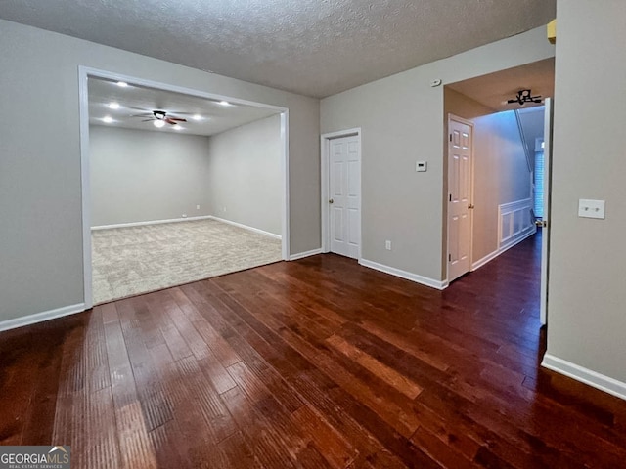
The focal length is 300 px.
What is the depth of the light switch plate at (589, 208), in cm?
192.5
